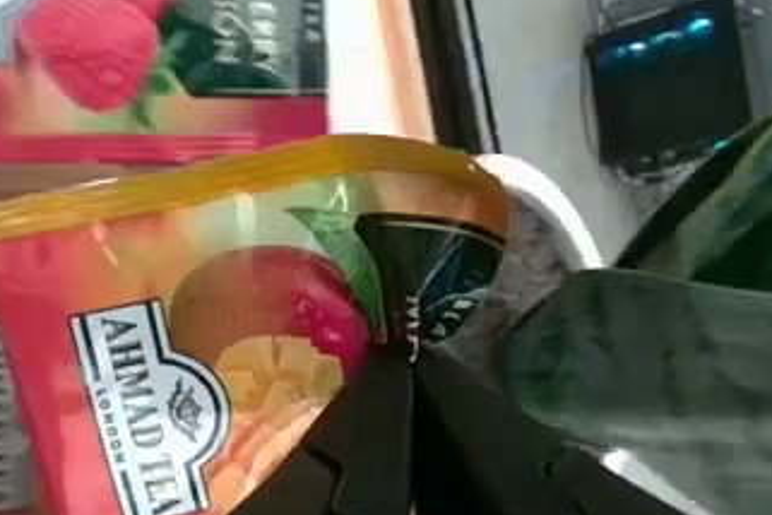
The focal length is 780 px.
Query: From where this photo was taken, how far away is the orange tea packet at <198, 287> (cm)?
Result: around 10.5 cm
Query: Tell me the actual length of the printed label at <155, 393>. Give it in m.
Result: around 0.030 m
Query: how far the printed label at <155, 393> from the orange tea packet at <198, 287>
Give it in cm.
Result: around 1.6 cm
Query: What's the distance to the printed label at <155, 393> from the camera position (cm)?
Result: around 10.6 cm
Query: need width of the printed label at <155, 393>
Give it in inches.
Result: around 0.7 in
